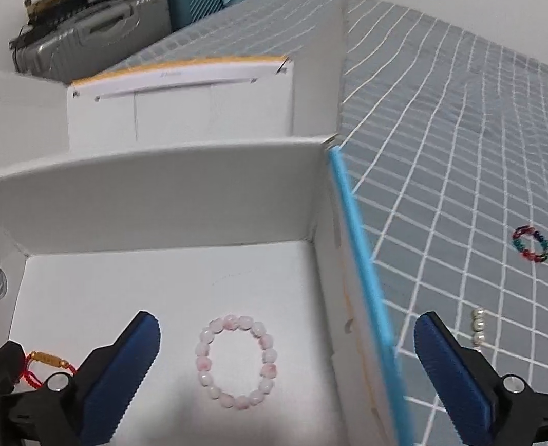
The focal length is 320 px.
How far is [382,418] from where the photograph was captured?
130mm

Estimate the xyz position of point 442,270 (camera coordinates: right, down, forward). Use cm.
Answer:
(17.3, 4.9, 29.1)

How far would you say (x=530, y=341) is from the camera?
23.0cm

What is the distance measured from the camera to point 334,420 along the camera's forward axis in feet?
0.677

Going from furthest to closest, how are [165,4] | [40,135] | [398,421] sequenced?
[165,4] > [40,135] > [398,421]

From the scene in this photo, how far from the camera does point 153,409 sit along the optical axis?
20.8 centimetres

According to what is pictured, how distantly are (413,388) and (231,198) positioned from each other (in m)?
0.219

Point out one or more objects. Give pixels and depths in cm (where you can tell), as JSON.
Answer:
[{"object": "multicoloured bead bracelet", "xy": [531, 244]}, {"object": "grey sheet", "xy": [488, 125], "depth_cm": 50.9}, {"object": "pink bead bracelet", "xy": [237, 362]}]

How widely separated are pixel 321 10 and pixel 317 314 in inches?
37.43

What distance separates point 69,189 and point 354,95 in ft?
1.615

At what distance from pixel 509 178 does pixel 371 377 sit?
0.448 metres

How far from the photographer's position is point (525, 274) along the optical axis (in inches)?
11.26

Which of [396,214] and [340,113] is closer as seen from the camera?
[340,113]

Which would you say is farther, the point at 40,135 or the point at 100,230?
the point at 40,135

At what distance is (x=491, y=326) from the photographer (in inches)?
9.71

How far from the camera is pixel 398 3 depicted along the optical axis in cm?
86.2

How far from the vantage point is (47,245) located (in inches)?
10.81

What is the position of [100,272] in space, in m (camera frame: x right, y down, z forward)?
(-0.174, 0.048, 0.280)
